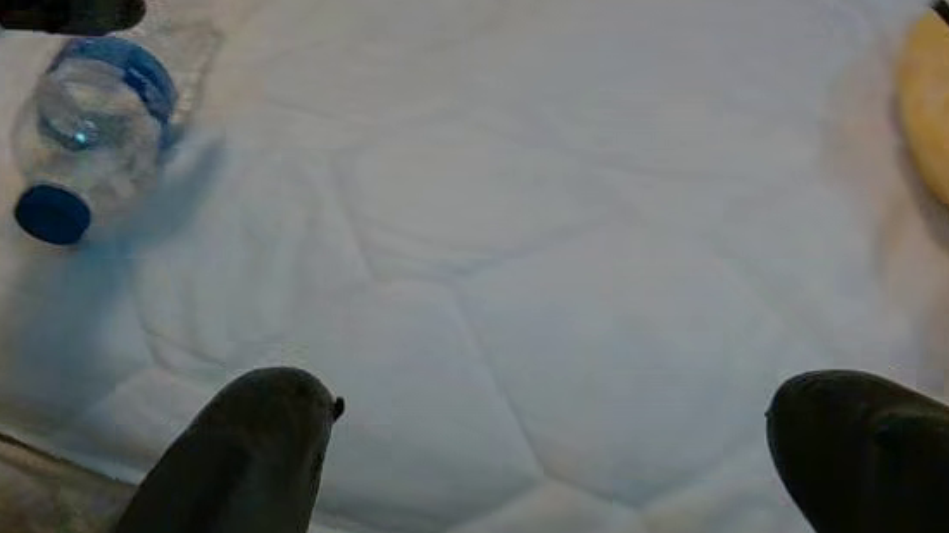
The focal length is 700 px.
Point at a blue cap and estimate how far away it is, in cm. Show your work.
Location: (52, 211)
Edge pixels: (40, 240), (64, 191)
Size in pixels = sqrt((64 - 40)**2 + (240 - 191)**2) = 55 px
Real size ~ 2.7 cm
Distance from the camera = focal length * real size / size in pixels = 700 * 2.7 / 55 = 34.4 cm
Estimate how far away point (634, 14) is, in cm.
41.0
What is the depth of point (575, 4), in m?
0.428
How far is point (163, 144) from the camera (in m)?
0.377
